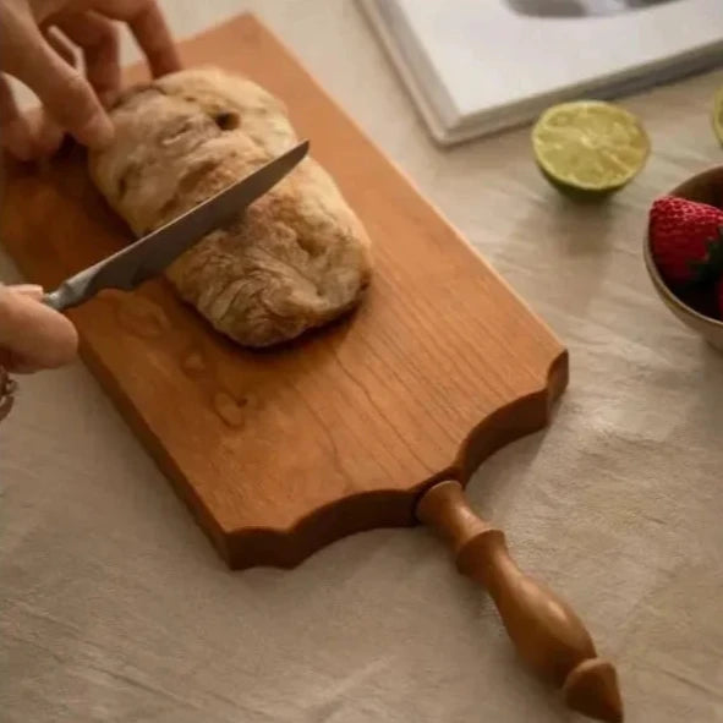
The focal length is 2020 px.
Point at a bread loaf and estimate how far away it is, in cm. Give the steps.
Location: (264, 241)
Endpoints: (135, 87), (330, 319)
Size in the image = sqrt((330 - 135)**2 + (319 - 87)**2) = 303 px
Actual size ~ 12.9 cm
Depth = focal length * actual size / size in the image = 2020 * 12.9 / 303 = 86.0 cm
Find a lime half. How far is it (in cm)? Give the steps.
Location: (590, 147)
Endpoints: (532, 141), (648, 152)
Size in the image = sqrt((648 - 532)**2 + (152 - 141)**2) = 117 px
Actual size ~ 5.3 cm
Depth = focal length * actual size / size in the image = 2020 * 5.3 / 117 = 91.5 cm
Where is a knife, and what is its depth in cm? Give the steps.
Location: (173, 236)
Endpoints: (53, 307), (307, 151)
Size in the image = sqrt((307 - 53)**2 + (307 - 151)**2) = 298 px
Actual size ~ 12.2 cm
Depth = focal length * actual size / size in the image = 2020 * 12.2 / 298 = 82.7 cm
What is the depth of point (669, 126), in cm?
94.1
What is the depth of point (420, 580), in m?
0.807
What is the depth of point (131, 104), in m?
0.893
